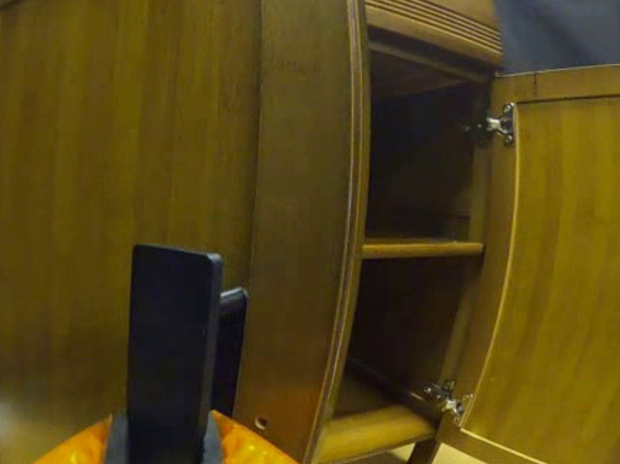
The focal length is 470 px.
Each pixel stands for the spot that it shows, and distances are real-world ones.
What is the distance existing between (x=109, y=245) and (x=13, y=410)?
0.602 feet

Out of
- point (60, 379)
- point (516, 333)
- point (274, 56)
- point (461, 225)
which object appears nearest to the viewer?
point (274, 56)

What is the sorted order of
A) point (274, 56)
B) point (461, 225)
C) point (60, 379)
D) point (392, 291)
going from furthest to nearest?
point (392, 291), point (461, 225), point (60, 379), point (274, 56)

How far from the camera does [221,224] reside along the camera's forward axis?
15.6 cm

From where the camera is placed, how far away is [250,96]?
15.0 centimetres

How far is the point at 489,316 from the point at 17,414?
0.501 meters

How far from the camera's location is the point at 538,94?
459 millimetres

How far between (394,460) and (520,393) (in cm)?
26.6

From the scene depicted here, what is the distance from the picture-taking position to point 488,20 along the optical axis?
0.484 meters

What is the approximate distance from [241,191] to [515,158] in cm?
44.5

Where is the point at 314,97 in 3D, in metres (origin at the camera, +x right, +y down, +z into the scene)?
(0.003, -0.045, 0.133)

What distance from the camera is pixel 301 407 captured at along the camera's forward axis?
0.138 meters

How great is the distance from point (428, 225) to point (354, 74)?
53.2 centimetres

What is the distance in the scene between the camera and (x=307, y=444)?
13.6 centimetres

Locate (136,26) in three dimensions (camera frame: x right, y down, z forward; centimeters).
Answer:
(-7.1, -10.6, 17.3)

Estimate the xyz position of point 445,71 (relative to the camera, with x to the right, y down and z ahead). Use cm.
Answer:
(16.8, -19.9, 48.3)

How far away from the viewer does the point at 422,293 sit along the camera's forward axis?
2.124 feet

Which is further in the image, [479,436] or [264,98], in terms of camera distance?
[479,436]

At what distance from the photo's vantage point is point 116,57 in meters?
0.180

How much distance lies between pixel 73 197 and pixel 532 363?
506 millimetres

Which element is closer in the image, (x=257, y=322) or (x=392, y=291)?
(x=257, y=322)

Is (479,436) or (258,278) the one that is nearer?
(258,278)

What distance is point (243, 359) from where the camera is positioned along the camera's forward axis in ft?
0.486
